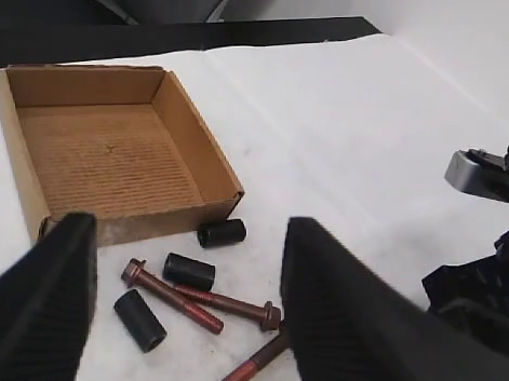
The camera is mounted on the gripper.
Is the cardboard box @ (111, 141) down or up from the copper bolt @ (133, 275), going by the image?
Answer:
Up.
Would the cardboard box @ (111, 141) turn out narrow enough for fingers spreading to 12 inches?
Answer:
Yes.
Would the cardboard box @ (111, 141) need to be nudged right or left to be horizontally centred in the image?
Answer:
Right.
